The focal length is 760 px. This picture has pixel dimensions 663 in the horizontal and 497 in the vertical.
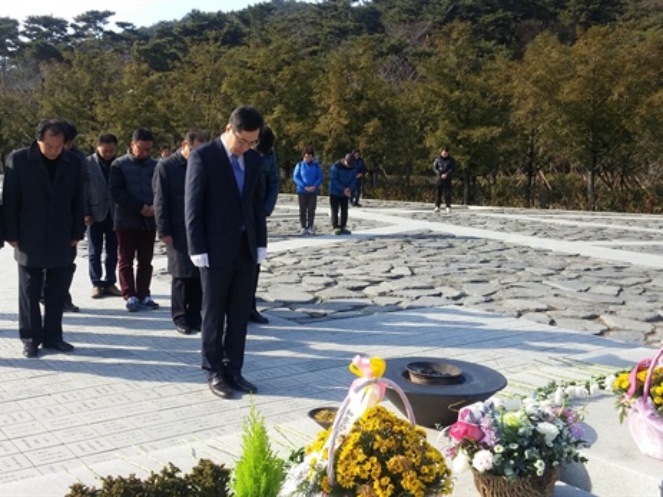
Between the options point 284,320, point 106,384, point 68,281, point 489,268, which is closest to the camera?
point 106,384

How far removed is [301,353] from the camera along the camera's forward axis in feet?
19.8

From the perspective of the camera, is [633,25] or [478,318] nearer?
[478,318]

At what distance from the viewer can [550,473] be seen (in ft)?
9.82

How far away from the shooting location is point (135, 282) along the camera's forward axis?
7.87m

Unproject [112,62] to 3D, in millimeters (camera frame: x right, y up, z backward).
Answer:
(-10665, 9065, -36514)

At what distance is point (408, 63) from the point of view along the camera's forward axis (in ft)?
113

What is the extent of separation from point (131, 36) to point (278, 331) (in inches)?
2020

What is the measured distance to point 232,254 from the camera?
4.93 meters

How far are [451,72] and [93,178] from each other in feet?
61.3

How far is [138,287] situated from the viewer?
7547 millimetres

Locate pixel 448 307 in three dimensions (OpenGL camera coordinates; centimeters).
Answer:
(121, -60, -788)

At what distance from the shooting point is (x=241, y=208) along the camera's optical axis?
499cm

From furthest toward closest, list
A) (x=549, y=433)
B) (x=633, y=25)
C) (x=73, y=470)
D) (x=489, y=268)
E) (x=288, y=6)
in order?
(x=288, y=6) > (x=633, y=25) > (x=489, y=268) > (x=73, y=470) > (x=549, y=433)

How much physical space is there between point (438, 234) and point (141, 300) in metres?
7.80

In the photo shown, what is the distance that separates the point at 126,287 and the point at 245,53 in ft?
84.1

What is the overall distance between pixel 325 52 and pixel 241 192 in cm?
3360

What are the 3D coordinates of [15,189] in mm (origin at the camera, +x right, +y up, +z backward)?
(-2418, 449, -5699)

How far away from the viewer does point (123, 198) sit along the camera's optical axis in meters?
7.27

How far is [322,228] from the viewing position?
15336mm

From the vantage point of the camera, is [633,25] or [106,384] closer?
[106,384]

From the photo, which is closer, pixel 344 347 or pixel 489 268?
pixel 344 347

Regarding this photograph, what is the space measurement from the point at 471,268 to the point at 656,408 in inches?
276
